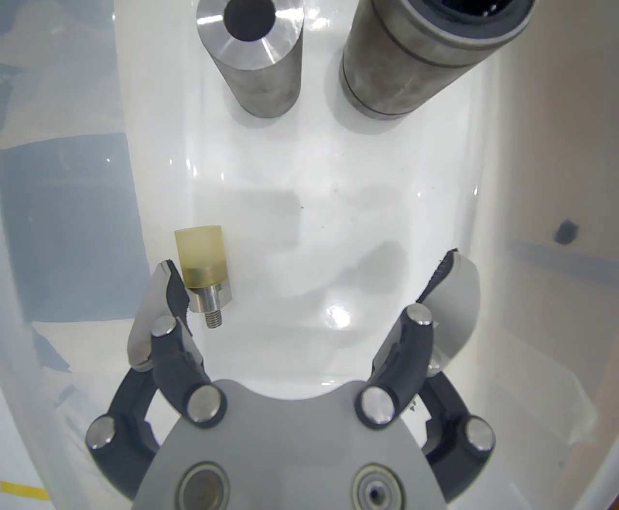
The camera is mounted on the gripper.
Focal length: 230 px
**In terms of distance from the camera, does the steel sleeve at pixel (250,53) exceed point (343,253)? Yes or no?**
No.

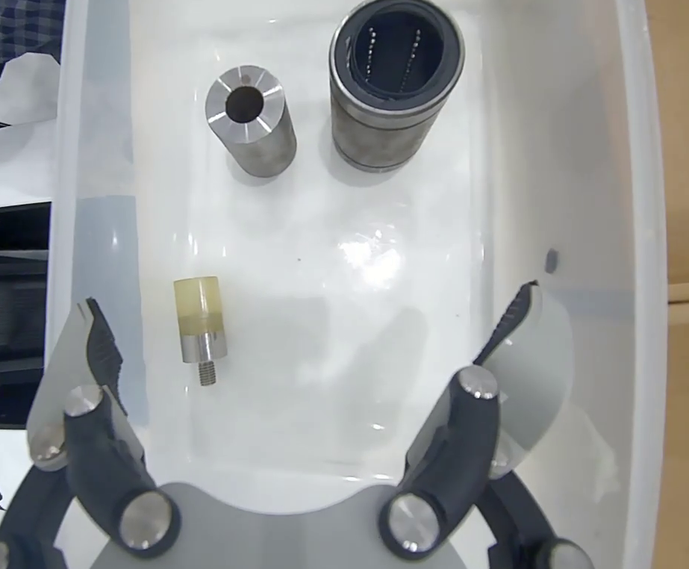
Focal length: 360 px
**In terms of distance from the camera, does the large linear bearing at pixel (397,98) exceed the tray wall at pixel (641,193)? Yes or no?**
Yes.

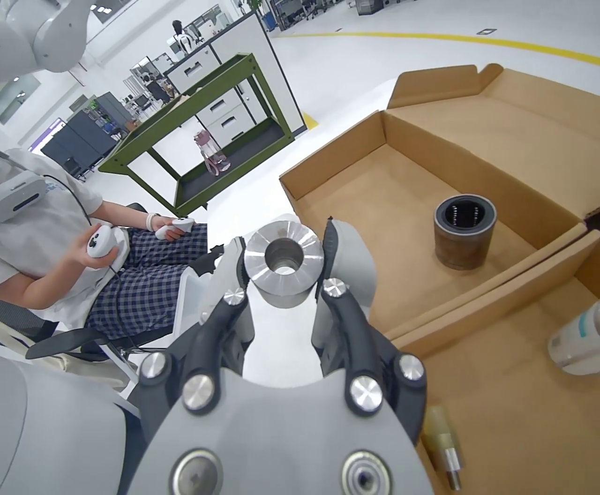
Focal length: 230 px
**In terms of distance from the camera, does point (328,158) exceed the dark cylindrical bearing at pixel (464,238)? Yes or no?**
Yes.

